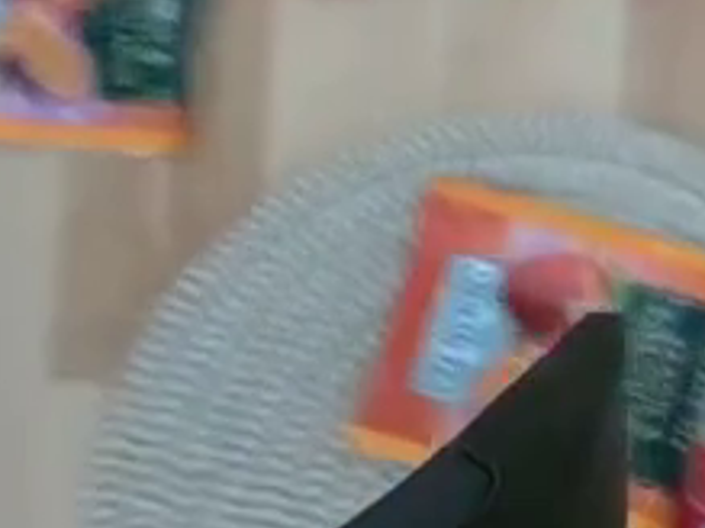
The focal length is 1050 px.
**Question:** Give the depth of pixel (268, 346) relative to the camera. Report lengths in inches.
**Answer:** 10.1 inches

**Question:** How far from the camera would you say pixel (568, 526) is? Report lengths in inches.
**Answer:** 2.6 inches

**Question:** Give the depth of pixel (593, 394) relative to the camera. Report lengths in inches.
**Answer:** 3.3 inches

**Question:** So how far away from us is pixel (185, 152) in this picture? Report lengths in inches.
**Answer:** 10.6 inches

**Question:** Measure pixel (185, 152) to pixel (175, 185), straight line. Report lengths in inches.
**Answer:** 0.3 inches

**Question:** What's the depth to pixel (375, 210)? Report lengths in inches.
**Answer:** 9.9 inches

